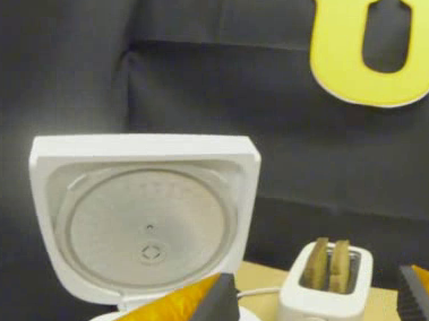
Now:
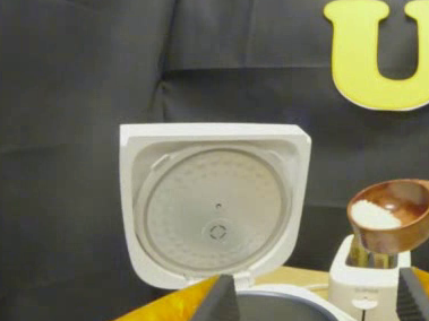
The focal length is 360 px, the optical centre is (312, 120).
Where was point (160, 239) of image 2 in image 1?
[87, 257]
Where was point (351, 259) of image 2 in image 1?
[305, 280]
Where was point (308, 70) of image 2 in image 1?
[284, 52]
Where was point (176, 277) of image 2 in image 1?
[110, 293]
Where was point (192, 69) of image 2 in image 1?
[161, 41]
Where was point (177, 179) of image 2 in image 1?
[100, 199]
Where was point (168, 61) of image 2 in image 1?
[136, 31]
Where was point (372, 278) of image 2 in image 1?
[326, 303]
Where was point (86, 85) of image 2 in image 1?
[44, 59]
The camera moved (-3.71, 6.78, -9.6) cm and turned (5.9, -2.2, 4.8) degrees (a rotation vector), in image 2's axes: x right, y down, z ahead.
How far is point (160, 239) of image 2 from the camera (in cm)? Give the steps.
Same point in image 1: (87, 257)
Lens distortion: too large to triangulate
Depth by eye ≈ 43.5 cm
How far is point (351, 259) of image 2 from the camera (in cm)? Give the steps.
Same point in image 1: (305, 280)
Lens distortion: too large to triangulate
Depth by eye ≈ 64.1 cm
